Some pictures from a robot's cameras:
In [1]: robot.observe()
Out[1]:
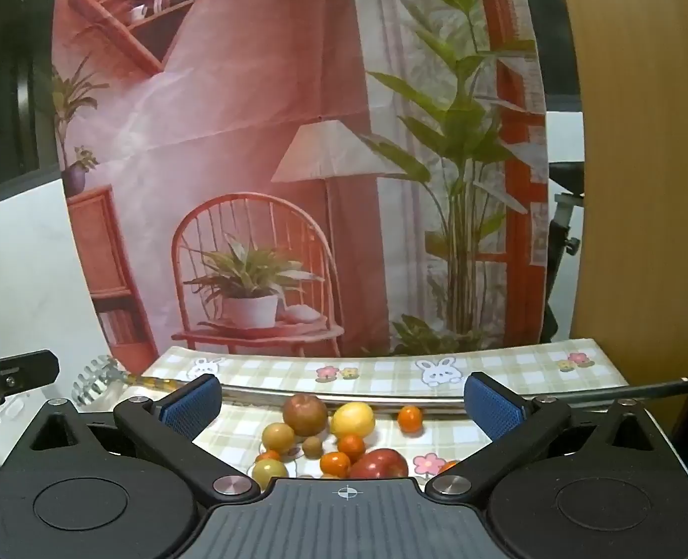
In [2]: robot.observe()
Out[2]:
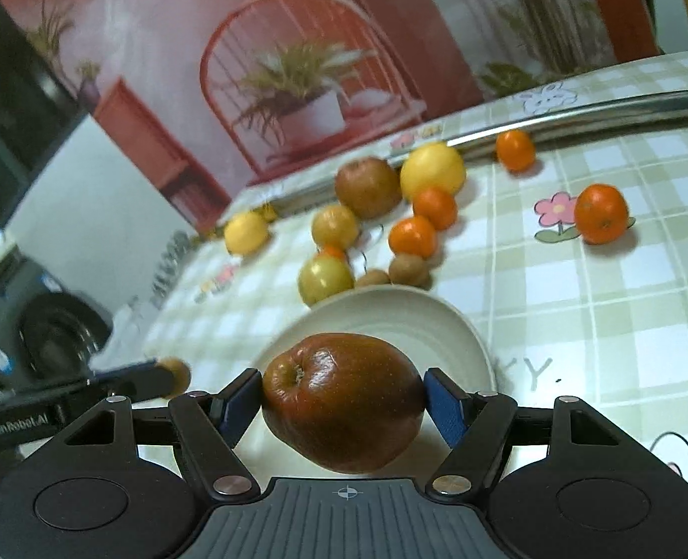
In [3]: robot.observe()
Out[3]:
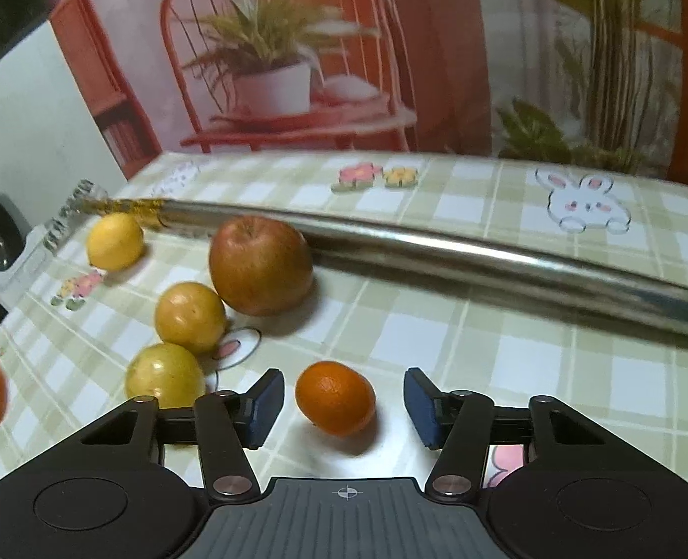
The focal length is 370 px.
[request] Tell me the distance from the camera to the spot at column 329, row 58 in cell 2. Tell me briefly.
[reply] Approximately 625 mm.
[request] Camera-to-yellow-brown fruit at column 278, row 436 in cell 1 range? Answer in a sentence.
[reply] I'd estimate 476 mm.
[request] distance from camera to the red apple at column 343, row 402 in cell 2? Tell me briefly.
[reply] Roughly 115 mm.
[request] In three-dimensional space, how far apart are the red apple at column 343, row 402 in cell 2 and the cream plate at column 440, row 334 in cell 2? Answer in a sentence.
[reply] They're about 123 mm apart.
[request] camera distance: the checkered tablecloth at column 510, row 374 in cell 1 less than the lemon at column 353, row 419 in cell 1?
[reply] no
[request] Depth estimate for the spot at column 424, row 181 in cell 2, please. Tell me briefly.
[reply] Depth: 315 mm.
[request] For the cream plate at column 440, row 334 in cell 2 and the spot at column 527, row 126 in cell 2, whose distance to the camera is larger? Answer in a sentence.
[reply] The farther one is the spot at column 527, row 126 in cell 2.
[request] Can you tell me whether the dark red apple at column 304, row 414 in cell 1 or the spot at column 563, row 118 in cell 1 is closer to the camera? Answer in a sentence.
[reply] The dark red apple at column 304, row 414 in cell 1 is nearer the lens.
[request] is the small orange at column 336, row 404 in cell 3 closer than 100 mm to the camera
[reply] no
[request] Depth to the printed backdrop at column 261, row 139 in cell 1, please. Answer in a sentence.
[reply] I'd estimate 760 mm.
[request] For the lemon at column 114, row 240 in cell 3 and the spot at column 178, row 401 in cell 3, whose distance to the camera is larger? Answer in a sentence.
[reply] The lemon at column 114, row 240 in cell 3 lies farther out.
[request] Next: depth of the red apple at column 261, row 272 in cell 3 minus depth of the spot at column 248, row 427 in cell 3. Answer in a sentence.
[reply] I'd say 120 mm.
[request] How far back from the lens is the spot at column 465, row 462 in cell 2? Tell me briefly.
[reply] Around 63 mm.
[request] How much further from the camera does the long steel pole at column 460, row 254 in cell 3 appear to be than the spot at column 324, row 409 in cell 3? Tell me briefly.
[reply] Estimated 55 mm.
